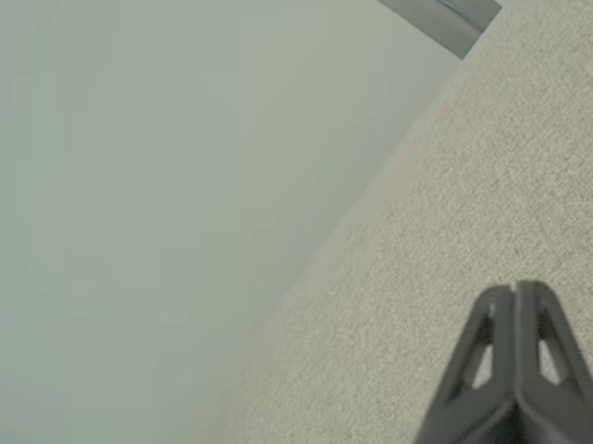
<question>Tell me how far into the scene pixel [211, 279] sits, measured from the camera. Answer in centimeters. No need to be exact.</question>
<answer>90</answer>
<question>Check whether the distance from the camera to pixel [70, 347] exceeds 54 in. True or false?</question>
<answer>False.</answer>
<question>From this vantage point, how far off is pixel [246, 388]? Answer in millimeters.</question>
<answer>498</answer>
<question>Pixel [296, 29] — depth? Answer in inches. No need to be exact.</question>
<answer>29</answer>
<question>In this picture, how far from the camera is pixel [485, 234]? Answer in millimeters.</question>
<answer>269</answer>
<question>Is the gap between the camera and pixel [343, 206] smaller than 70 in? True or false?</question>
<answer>True.</answer>
